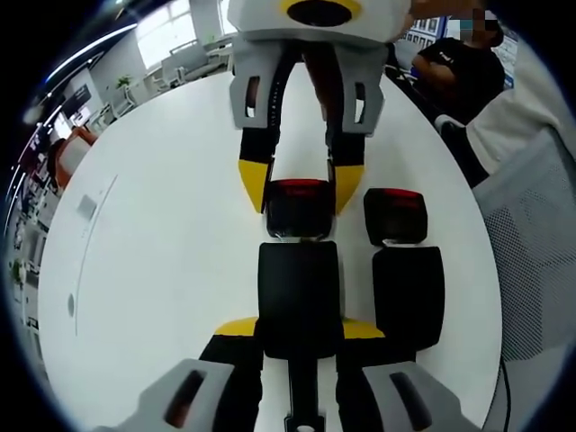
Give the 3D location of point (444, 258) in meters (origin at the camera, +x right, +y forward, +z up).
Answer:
(0.135, 0.136, -0.027)

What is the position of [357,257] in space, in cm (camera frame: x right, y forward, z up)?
(4.7, 14.1, -2.2)

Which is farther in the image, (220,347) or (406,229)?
(406,229)

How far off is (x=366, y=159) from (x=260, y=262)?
6.23 inches

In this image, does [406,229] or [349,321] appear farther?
[406,229]

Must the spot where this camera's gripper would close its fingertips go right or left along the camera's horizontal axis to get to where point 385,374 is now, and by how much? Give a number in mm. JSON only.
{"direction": "right", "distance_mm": 28}

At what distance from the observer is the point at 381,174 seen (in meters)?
0.181

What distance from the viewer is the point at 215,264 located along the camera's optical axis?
142 millimetres

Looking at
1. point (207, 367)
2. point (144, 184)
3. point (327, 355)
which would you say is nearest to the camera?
point (207, 367)

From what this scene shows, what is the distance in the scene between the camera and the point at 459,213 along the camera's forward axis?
158 mm

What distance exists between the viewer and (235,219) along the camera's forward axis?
16.0 centimetres

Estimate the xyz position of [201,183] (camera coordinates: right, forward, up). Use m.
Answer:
(-0.103, 0.182, 0.050)

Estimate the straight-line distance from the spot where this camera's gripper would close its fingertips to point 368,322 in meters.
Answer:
0.048

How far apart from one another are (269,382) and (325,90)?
8.24 inches

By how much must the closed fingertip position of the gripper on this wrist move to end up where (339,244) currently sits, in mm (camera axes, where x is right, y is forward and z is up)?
(30, 31, 47)

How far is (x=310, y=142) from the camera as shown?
0.204 m

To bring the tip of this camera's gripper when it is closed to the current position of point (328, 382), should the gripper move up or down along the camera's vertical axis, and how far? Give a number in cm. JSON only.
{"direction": "down", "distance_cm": 4.8}

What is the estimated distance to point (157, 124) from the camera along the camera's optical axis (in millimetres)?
279

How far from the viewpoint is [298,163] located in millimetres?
188

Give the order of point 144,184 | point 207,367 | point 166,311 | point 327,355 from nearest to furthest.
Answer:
1. point 207,367
2. point 327,355
3. point 166,311
4. point 144,184

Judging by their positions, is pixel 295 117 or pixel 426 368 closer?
pixel 426 368

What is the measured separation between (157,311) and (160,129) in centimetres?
34.0

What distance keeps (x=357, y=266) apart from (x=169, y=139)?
0.325m

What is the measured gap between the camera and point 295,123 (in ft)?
0.738

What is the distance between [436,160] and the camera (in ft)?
0.641

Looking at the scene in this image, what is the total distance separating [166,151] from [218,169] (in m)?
0.124
